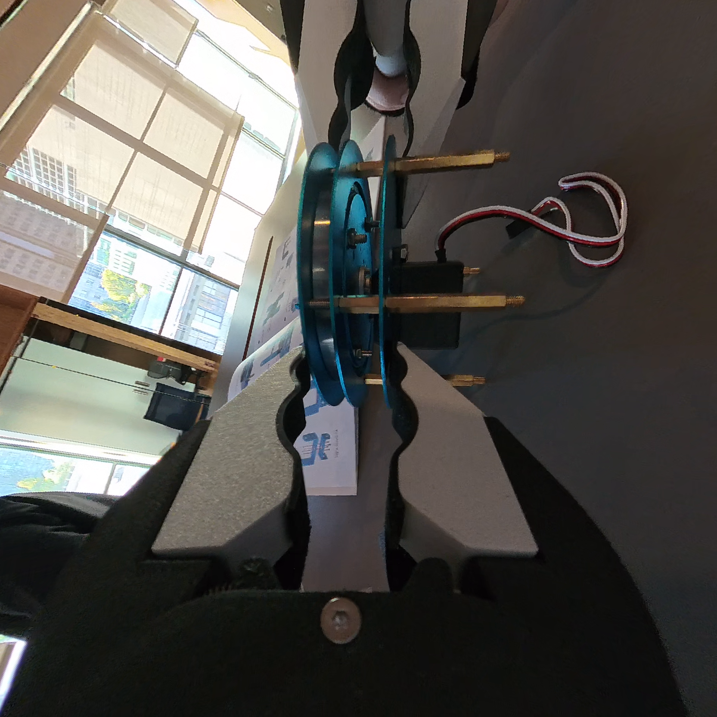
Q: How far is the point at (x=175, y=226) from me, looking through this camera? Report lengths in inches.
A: about 156.2 in
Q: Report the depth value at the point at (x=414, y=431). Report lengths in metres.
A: about 0.090 m
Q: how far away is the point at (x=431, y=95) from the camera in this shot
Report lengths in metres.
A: about 0.160 m
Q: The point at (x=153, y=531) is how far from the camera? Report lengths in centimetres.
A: about 6.4 cm
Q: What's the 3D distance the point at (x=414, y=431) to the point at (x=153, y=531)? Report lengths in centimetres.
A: about 6.2 cm
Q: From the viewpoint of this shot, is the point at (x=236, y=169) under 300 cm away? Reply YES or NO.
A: NO
